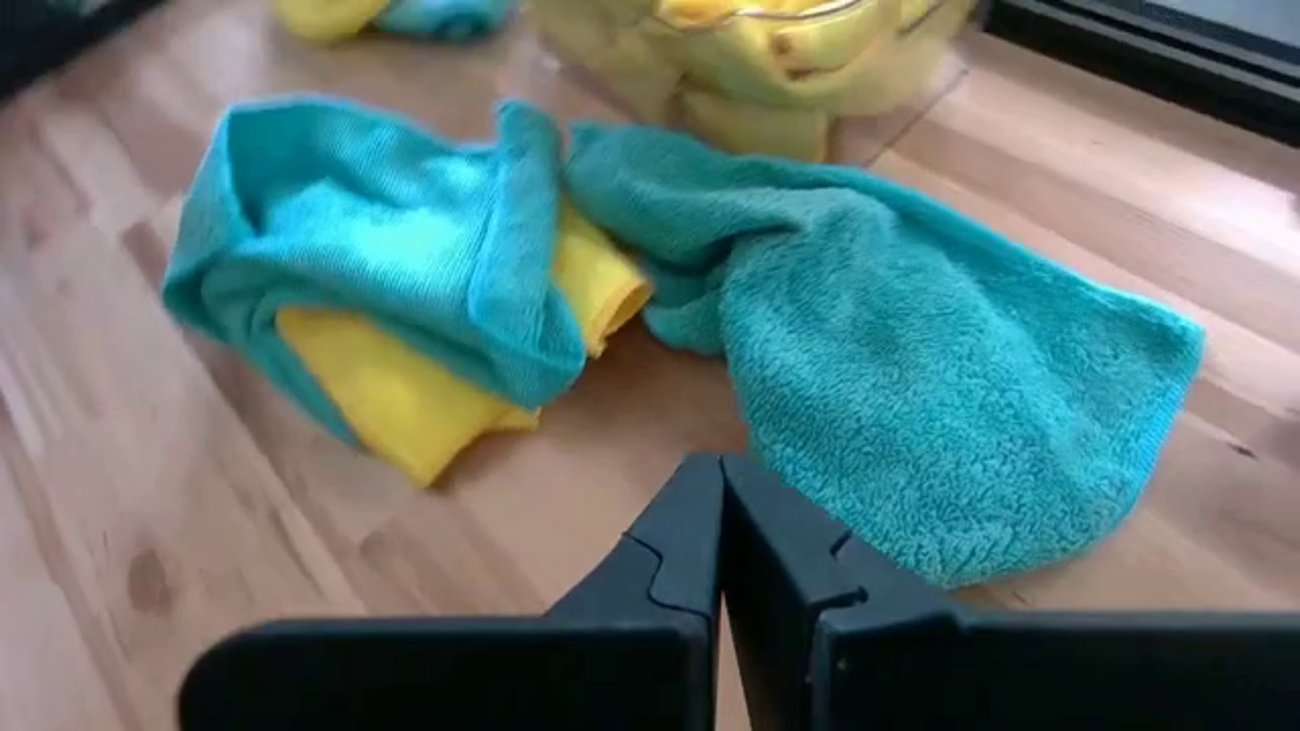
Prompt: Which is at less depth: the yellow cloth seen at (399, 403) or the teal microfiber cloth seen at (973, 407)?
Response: the teal microfiber cloth

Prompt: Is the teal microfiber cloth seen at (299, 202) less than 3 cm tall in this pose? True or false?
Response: false

